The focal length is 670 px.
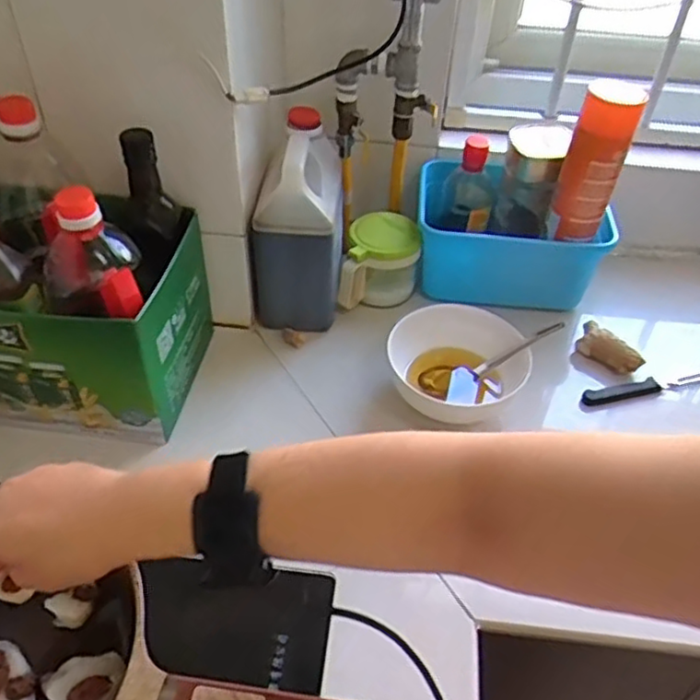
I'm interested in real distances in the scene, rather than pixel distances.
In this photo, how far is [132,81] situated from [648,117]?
678 mm

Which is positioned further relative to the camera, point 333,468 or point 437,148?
point 437,148

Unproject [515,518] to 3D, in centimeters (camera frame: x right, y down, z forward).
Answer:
(7.9, 8.1, 32.2)

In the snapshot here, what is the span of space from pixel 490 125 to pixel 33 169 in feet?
1.95

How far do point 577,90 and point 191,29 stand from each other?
1.780 feet

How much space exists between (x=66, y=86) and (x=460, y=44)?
47.7 centimetres

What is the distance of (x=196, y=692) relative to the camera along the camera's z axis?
0.41 meters

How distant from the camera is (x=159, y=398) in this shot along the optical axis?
0.66 metres

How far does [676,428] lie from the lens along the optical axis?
0.81 m

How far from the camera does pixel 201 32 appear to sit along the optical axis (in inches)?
23.36

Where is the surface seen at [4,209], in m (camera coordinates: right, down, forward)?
(-0.323, -0.131, 0.627)

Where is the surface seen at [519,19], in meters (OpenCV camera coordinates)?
(0.235, -0.456, 0.926)

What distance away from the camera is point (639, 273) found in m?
0.98

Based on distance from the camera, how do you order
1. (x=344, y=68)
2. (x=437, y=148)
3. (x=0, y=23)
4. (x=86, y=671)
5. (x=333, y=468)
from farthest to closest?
(x=437, y=148), (x=344, y=68), (x=0, y=23), (x=86, y=671), (x=333, y=468)

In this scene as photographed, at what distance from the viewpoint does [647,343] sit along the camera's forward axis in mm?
1105

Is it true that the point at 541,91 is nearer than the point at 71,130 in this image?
No

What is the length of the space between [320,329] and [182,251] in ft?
0.67

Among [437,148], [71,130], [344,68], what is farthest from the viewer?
[437,148]

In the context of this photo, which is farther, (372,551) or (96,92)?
(96,92)

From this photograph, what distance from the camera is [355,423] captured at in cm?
73.4

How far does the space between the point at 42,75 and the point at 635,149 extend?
74.9 cm

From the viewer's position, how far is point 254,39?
0.76 m

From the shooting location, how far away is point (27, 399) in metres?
0.67
